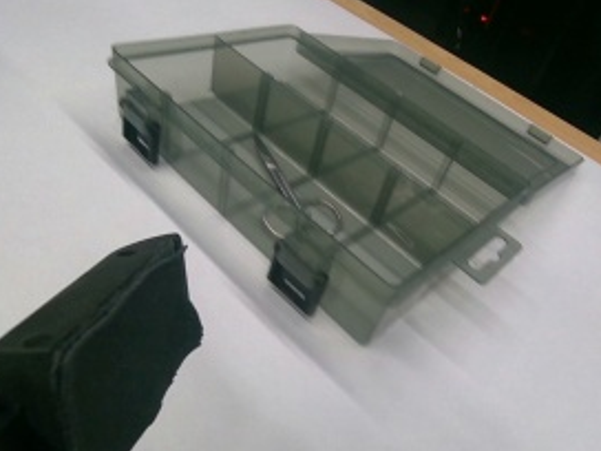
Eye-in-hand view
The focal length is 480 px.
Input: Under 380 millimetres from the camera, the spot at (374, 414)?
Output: yes
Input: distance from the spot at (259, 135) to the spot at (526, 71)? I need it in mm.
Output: ~1632 millimetres
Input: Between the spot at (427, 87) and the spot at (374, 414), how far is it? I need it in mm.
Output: ~297 millimetres
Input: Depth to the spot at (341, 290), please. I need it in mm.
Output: ~192 millimetres
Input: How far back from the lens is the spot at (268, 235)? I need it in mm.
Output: ~218 millimetres
